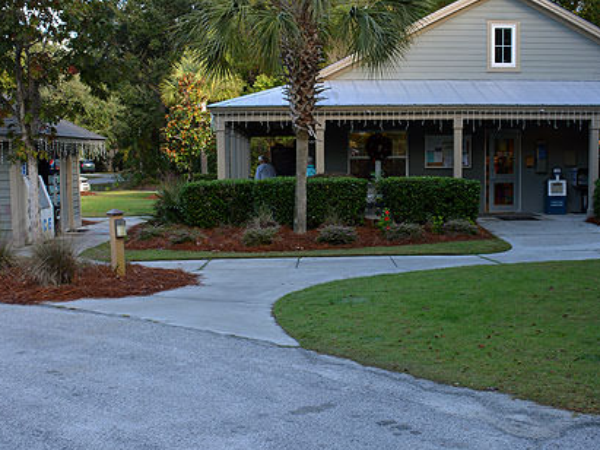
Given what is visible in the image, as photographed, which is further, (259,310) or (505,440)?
(259,310)

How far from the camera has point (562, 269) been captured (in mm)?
10162

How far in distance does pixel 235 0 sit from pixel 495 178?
1003 cm

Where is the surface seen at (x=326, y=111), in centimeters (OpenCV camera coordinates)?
(66, -282, 1678)

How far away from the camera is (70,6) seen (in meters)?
13.5

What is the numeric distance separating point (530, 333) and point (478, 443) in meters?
2.69

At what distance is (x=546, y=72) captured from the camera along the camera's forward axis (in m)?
19.4

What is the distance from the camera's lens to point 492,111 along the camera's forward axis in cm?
1667

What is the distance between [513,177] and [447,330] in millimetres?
13882

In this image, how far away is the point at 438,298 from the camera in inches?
327

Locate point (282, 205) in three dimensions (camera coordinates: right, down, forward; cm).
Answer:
(-38, -44, 1520)

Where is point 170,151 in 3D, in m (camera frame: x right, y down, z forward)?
(-6.46, -3.69, 34.05)

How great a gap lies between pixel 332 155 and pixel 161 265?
8.65 m

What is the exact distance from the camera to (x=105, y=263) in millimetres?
12214

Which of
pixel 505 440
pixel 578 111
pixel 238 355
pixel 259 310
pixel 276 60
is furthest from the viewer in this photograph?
pixel 578 111

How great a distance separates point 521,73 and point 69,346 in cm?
1644

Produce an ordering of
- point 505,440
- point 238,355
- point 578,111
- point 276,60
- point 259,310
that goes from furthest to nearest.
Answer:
point 578,111 → point 276,60 → point 259,310 → point 238,355 → point 505,440

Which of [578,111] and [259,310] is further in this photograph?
[578,111]

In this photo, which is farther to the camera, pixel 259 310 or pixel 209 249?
pixel 209 249

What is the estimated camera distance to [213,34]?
1299cm

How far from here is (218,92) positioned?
1255 inches

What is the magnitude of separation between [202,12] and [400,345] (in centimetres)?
911

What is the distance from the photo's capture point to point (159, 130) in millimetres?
41682
